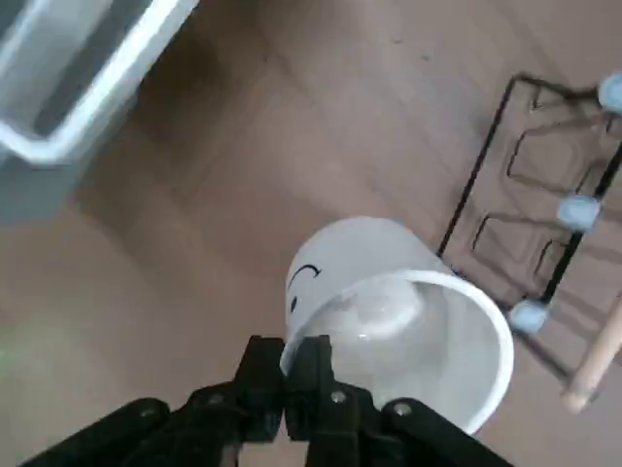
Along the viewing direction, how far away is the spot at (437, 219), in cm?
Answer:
40.1 cm
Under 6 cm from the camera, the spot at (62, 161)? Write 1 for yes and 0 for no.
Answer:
0
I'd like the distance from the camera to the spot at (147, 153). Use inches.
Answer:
15.9 in
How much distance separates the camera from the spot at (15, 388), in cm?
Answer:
47.9 cm
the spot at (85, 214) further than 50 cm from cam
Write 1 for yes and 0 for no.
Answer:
0
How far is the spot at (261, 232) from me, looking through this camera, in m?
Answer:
0.415 m
